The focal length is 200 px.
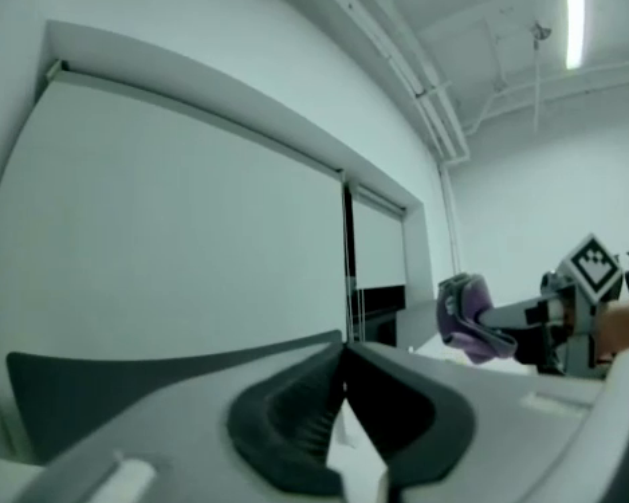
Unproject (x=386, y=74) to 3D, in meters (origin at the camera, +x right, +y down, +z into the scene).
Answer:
(0.653, -1.695, 1.465)

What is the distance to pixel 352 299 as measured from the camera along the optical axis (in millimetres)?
1049

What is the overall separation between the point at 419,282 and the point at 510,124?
2778 mm

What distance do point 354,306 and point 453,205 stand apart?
7.363 ft

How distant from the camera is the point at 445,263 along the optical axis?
1.920m

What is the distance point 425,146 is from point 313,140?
6.694ft

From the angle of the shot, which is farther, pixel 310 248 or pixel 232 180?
pixel 310 248

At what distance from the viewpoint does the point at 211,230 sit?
588 mm

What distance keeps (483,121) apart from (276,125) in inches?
128.34

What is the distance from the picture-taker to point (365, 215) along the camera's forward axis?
4.115ft

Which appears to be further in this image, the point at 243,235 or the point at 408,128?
the point at 408,128

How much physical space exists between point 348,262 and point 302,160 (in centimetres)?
53.8

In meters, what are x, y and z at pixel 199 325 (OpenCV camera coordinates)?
(-0.330, 0.210, 0.529)

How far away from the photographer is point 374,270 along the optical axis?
1249mm

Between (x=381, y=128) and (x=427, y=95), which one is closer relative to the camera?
(x=381, y=128)

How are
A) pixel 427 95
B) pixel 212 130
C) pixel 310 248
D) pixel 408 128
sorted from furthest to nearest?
pixel 408 128 → pixel 427 95 → pixel 310 248 → pixel 212 130

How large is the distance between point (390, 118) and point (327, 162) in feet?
3.064

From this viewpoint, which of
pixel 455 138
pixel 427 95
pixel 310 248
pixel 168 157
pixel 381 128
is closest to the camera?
pixel 168 157

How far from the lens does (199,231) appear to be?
0.564 m

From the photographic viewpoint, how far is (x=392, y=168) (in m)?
1.188

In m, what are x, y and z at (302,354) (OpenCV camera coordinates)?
(-0.007, 0.052, 0.096)

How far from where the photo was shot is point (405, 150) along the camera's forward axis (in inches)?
58.18

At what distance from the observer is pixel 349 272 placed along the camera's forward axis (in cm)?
106.4
